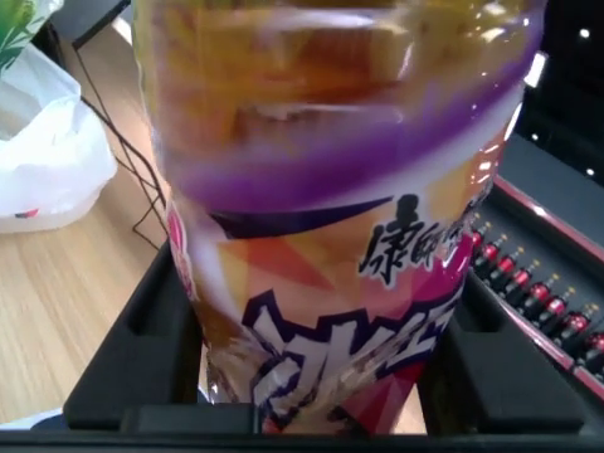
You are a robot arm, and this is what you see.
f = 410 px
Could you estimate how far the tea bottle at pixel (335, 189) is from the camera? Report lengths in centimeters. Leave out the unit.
5.9
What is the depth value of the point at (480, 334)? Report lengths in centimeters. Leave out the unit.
8.2
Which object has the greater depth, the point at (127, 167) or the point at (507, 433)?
point at (127, 167)
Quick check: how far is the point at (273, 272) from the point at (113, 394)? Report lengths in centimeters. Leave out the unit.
3.3
